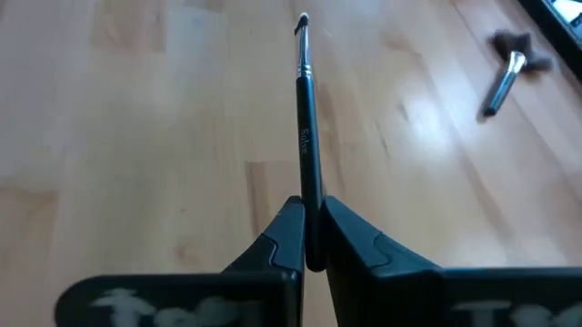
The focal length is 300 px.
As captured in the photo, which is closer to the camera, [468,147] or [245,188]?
[245,188]

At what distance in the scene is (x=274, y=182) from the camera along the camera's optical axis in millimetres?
170

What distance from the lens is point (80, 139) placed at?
149 mm

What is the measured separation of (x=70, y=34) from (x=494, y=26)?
0.419 metres

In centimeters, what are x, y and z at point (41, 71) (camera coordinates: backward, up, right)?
(-16.0, 4.9, -13.6)

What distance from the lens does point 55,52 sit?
0.167 metres

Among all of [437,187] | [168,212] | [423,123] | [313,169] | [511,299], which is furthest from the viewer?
[423,123]

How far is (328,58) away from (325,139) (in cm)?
7.7

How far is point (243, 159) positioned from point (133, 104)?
69 mm

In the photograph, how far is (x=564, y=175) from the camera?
0.826 feet

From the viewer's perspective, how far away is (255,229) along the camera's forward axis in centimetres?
15.4

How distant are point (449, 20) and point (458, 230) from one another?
24.7 centimetres

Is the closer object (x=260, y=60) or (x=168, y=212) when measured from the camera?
(x=168, y=212)

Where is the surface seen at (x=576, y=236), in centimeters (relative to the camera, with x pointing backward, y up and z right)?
(-22.1, -5.8, 21.7)

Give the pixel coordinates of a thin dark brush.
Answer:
(305, 118)

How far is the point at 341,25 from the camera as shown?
0.846ft

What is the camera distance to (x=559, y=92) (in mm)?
317

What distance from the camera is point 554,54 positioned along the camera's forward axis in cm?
35.7
